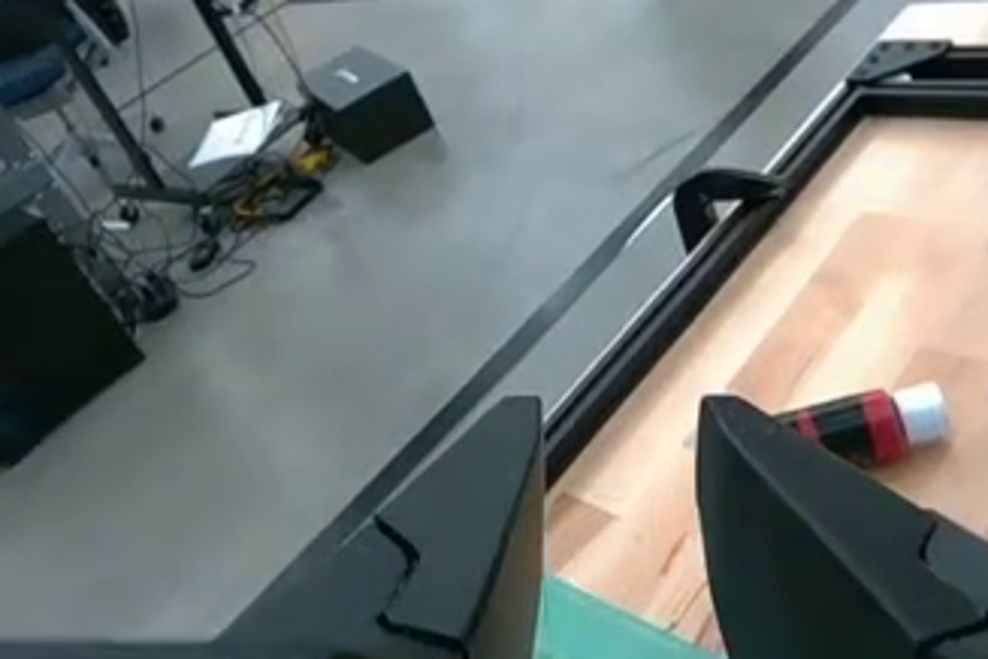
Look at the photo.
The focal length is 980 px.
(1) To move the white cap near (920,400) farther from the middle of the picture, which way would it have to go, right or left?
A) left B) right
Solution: B)
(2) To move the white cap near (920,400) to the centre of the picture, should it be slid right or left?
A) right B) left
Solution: B)
